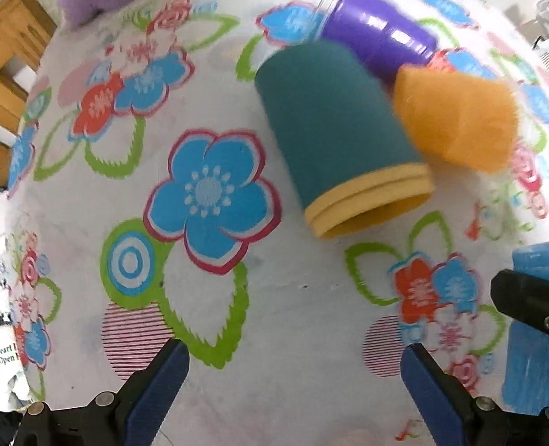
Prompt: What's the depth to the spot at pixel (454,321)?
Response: Roughly 141 mm from the viewpoint.

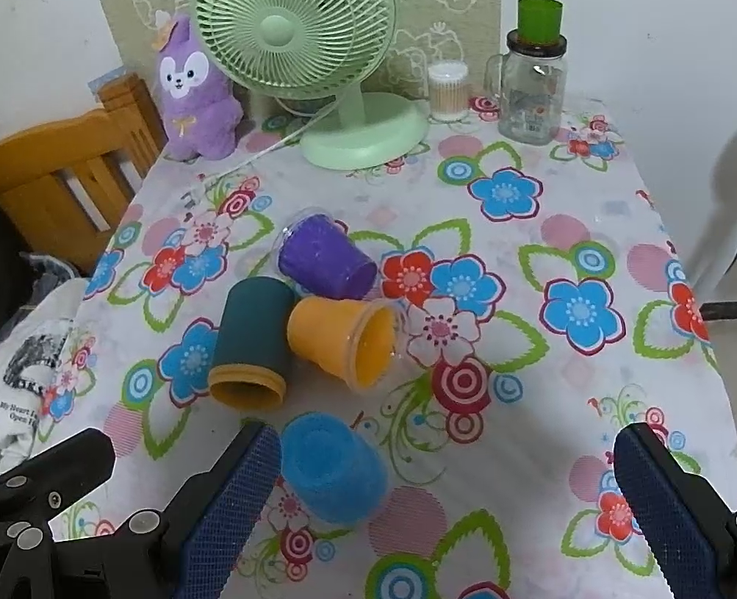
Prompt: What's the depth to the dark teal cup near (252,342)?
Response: Roughly 360 mm from the viewpoint.

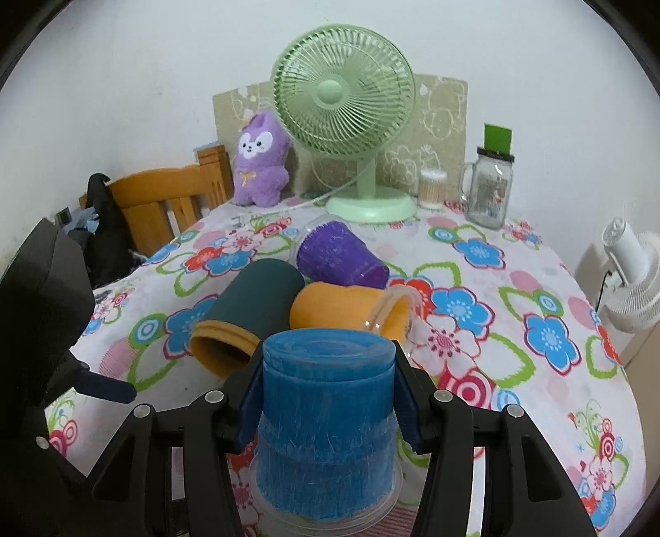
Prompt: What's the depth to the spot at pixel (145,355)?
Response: Roughly 203 mm from the viewpoint.

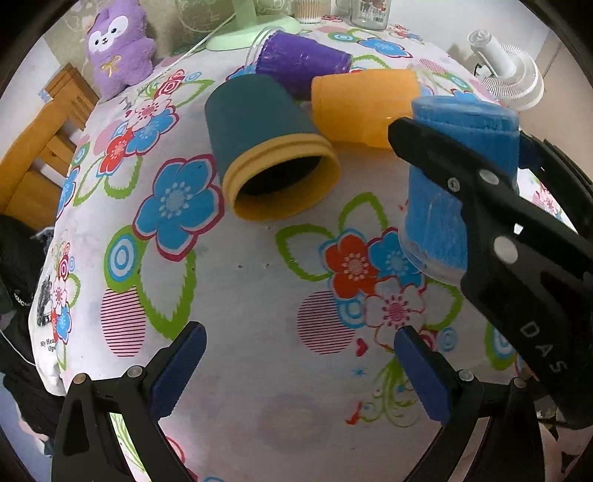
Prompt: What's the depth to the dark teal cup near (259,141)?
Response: Roughly 98 mm from the viewpoint.

